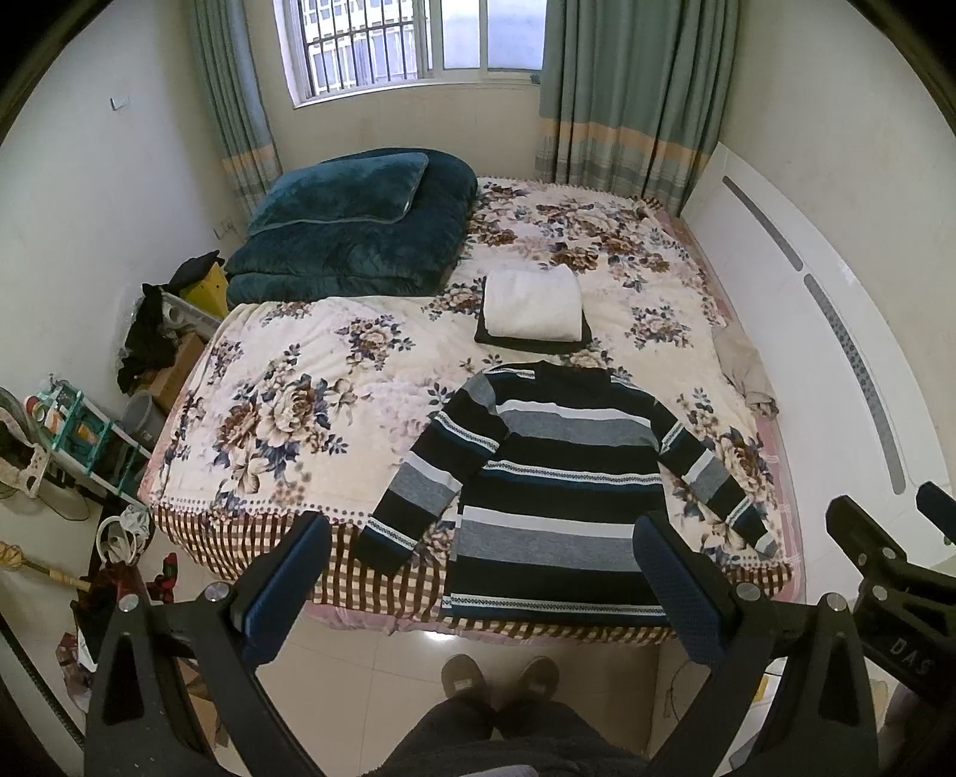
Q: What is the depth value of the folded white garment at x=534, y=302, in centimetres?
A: 87.3 cm.
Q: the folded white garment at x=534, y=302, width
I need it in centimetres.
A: 24.3 cm.
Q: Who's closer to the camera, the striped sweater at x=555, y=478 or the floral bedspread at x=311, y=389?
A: The striped sweater.
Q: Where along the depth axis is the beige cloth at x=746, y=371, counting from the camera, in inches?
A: 34.2 in.
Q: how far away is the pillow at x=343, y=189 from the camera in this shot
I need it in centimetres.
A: 104.4 cm.
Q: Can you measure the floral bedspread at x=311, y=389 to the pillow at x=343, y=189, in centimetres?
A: 72.7 cm.
